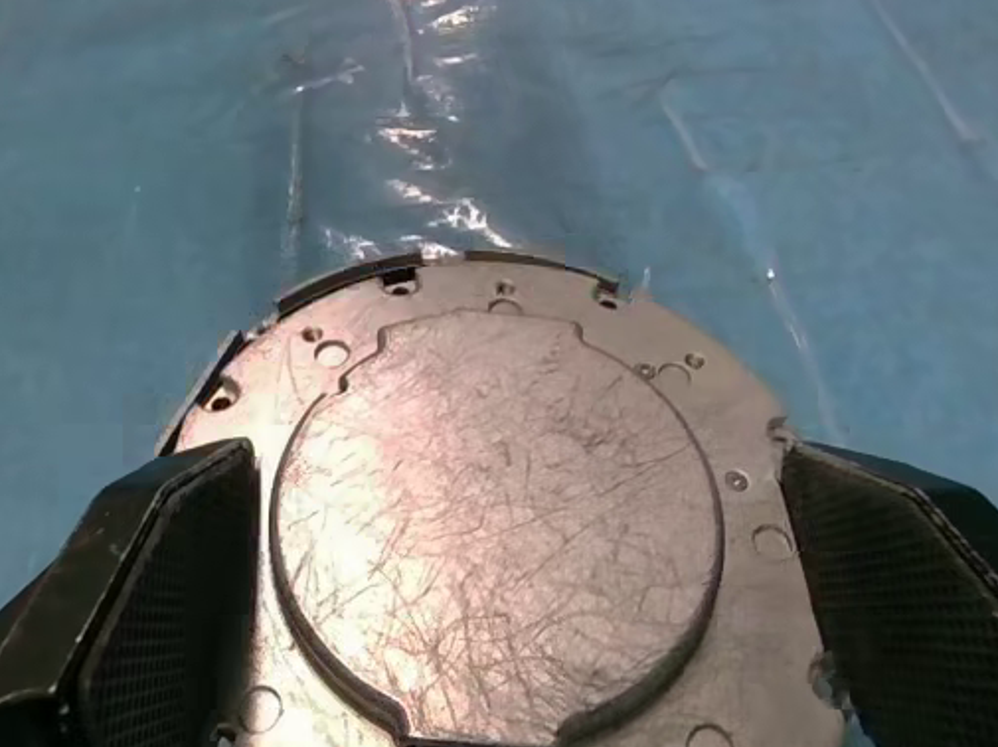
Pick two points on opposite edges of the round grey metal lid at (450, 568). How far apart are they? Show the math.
Physical span ≈ 6.4 cm
Opposite edges: (260, 580), (792, 549)
Apparent span = √((792 - 260)² + (580 - 549)²) = 533 px
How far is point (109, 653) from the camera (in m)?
0.06
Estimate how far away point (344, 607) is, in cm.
8.5
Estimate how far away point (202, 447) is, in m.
0.09
